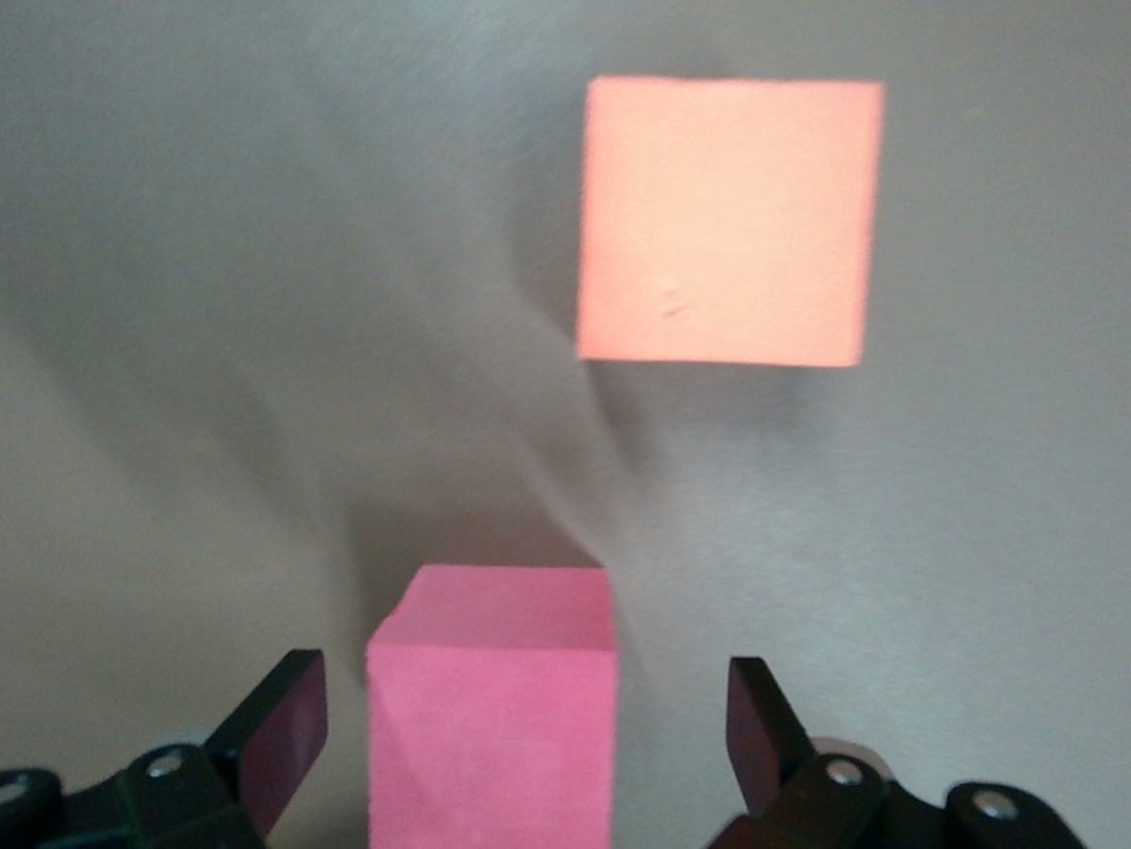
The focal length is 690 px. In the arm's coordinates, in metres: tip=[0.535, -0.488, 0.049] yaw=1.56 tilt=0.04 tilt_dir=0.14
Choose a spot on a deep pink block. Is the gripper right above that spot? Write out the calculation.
Deep pink block: at (492, 662)
Going straight down, the gripper lands at: (528, 691)
Offset right in the image: about -0.007 m
Offset up in the image: about 0.013 m
Image right, in the arm's axes = (cos(yaw), sin(yaw)) = (cos(1.56), sin(1.56)) = (0.011, 1.000)
Image up, in the arm's axes = (-sin(yaw), cos(yaw)) = (-1.000, 0.011)
Move = offset right * image right + offset up * image up = -0.007 * (0.011, 1.000) + 0.013 * (-1.000, 0.011) = (-0.013, -0.007) m
Target = tip + move = (0.535, -0.488) + (-0.013, -0.007) = (0.522, -0.495) m
Distance to move = sqrt((-0.013)^2 + (-0.007)^2) = 0.015 m
Lined up (within 0.02 m)? 0.015 < 0.02, so yes
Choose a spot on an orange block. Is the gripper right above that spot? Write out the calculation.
Orange block: at (732, 186)
Going straight down, the gripper lands at: (528, 691)
Offset right in the image: about 0.048 m
Offset up in the image: about 0.116 m
Image right, in the arm's axes = (cos(yaw), sin(yaw)) = (cos(1.56), sin(1.56)) = (0.011, 1.000)
Image up, in the arm's axes = (-sin(yaw), cos(yaw)) = (-1.000, 0.011)
Move = offset right * image right + offset up * image up = 0.048 * (0.011, 1.000) + 0.116 * (-1.000, 0.011) = (-0.115, 0.049) m
Target = tip + move = (0.535, -0.488) + (-0.115, 0.049) = (0.420, -0.439) m
Distance to move = sqrt((-0.115)^2 + 0.049^2) = 0.125 m
Lined up (within 0.02 m)? 0.125 >= 0.02, so no
